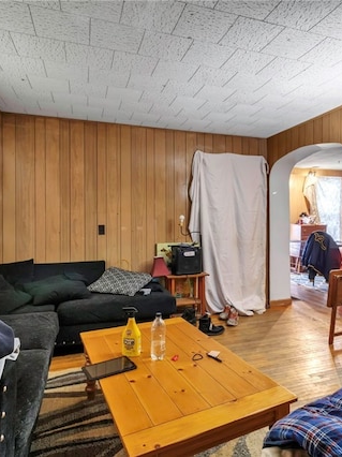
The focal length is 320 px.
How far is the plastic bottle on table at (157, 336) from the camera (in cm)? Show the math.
Edges: (158, 312), (157, 360)
True span ≈ 27.3 cm
Apparent span = sqrt((158 - 157)^2 + (360 - 312)^2) = 48 px
Depth = focal length * true span / apparent span = 320 * 27.3 / 48 = 182.0 cm
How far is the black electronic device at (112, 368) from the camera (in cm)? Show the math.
Edges: (84, 375), (134, 362)
True span ≈ 26.8 cm
Apparent span = sqrt((134 - 84)^2 + (375 - 362)^2) = 52 px
Depth = focal length * true span / apparent span = 320 * 26.8 / 52 = 164.9 cm
